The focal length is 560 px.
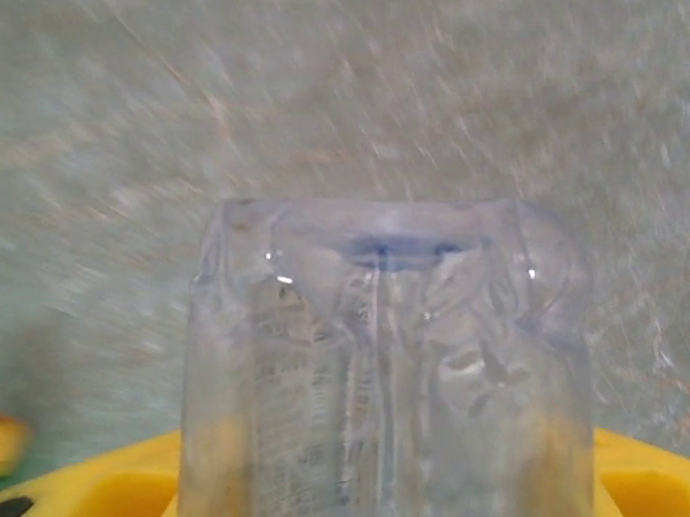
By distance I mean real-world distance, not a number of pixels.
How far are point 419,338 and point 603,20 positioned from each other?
30.1 cm

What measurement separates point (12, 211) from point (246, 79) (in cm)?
12.3

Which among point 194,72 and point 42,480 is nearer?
point 42,480

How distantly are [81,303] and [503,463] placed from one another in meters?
0.233

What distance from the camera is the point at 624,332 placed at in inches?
10.26

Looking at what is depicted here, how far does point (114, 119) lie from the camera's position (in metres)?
0.274

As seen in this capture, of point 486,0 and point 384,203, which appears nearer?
point 384,203

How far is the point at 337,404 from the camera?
0.224 ft

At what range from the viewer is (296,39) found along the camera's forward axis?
0.287 meters

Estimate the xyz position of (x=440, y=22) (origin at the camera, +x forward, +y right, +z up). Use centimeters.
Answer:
(29.3, 5.1, 12.7)

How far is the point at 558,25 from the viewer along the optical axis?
0.970 ft

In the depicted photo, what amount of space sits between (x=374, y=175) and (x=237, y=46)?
0.320ft

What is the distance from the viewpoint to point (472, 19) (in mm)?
294

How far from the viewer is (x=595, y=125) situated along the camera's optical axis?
283mm

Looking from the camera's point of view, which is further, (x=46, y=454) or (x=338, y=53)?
(x=338, y=53)

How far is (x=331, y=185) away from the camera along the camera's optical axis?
27.0 cm

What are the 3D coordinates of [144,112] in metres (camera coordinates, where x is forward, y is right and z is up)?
(0.276, -0.097, 0.071)
